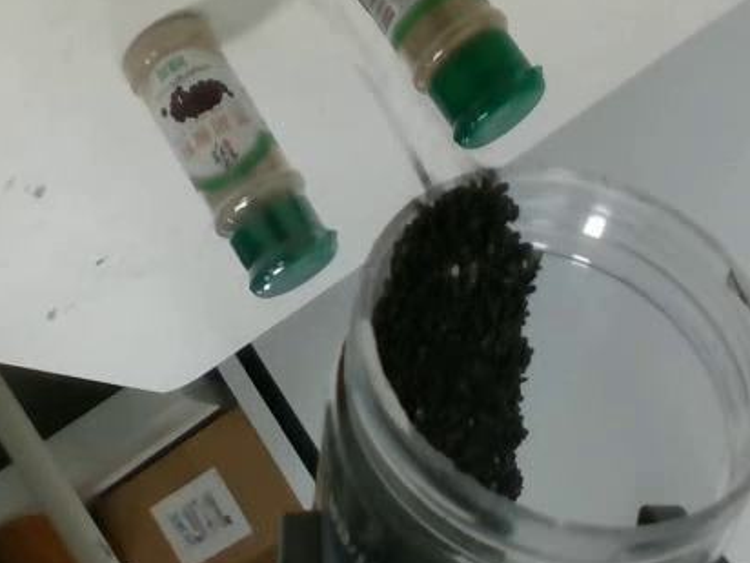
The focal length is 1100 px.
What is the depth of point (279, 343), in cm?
99.4
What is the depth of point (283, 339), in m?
0.994
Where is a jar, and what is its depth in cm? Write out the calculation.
Location: (224, 144)
Edges: (189, 176), (269, 128)
Size in the image = √((269 − 189)² + (176 − 128)²) = 93 px
Real size ≈ 3.4 cm
Depth = focal length × real size ÷ size in the image = 1100 × 3.4 ÷ 93 = 40.2 cm
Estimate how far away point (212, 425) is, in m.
1.359
